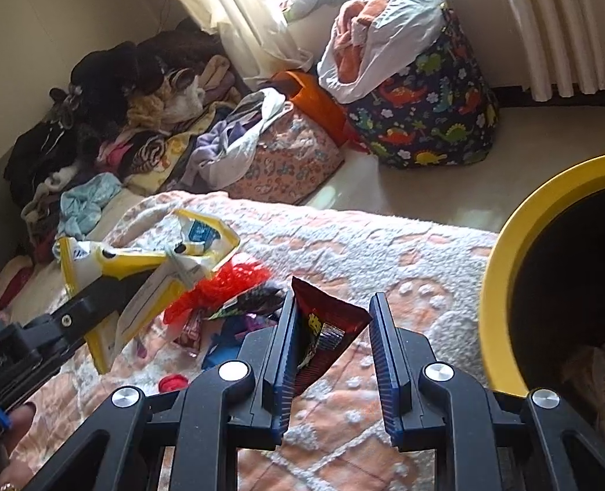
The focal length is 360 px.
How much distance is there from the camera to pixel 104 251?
0.548ft

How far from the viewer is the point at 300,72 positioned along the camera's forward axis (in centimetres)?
154.1

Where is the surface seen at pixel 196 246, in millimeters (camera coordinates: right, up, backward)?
(-59, -1, -193)

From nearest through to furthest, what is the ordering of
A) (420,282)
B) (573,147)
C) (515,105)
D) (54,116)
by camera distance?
1. (420,282)
2. (573,147)
3. (515,105)
4. (54,116)

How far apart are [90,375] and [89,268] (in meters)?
0.342

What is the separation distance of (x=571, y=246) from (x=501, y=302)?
11.0 cm

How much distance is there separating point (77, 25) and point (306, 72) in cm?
173.5

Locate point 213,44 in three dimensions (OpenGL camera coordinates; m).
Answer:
(-0.499, 1.051, -1.641)

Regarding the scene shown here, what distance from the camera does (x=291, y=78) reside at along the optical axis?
1473mm

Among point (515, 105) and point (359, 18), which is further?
point (515, 105)

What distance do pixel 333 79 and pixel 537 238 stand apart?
0.964 m

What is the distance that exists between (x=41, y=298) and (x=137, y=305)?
1198mm

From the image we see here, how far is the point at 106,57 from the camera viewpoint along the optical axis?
55.92 inches

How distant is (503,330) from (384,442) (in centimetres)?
10.3

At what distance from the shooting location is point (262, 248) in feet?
1.337

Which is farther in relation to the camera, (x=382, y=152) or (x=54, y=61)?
(x=54, y=61)

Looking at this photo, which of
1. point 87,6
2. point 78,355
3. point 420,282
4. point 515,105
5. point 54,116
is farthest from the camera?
point 87,6

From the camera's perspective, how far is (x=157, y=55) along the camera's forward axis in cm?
151.3

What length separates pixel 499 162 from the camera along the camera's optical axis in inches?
40.15

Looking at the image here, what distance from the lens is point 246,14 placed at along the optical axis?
1383 millimetres

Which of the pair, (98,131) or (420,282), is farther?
(98,131)

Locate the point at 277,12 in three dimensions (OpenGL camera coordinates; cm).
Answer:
(-14.3, 108.7, -141.5)

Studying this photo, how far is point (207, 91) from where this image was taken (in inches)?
64.32
